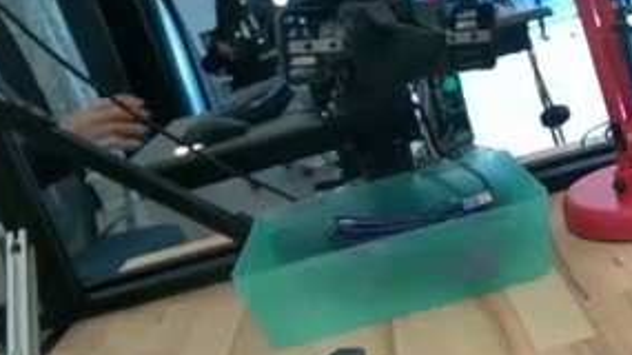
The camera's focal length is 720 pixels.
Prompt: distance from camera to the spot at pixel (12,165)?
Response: 30.1 inches.

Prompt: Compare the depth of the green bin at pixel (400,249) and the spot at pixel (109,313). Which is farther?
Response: The spot at pixel (109,313).

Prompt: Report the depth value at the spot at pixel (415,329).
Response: 21.0 inches.

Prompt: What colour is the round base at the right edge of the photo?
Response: The round base is red.

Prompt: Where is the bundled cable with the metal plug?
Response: In the green bin

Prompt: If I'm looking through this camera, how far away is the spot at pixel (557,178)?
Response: 29.3 inches.

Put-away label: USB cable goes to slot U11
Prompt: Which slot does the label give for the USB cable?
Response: Slot U11

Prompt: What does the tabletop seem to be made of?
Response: The tabletop seems to be made of wood.

